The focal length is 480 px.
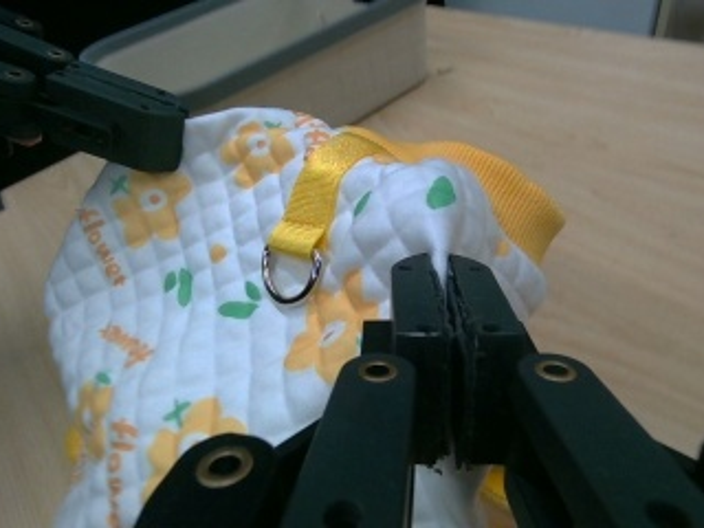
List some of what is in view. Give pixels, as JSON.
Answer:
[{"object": "metal D-ring", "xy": [293, 276]}]

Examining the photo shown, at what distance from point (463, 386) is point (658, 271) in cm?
21.8

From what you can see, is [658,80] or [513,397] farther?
[658,80]

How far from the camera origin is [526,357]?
0.230ft

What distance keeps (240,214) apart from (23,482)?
0.183m

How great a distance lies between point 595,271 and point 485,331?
209 mm

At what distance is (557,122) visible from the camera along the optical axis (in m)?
0.359

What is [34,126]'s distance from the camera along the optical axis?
0.169m

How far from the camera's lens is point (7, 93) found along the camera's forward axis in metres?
0.163

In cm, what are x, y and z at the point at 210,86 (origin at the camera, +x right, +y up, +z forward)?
(-9.1, 11.5, 31.8)

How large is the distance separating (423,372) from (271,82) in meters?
0.313

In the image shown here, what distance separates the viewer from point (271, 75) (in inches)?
13.41

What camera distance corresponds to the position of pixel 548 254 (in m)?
0.266

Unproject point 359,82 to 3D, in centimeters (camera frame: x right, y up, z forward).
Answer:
(0.7, 15.1, 39.7)

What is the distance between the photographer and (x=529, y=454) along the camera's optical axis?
0.065m

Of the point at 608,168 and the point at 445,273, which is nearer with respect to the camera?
the point at 445,273

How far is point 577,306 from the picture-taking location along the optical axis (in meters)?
0.236

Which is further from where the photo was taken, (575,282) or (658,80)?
(658,80)
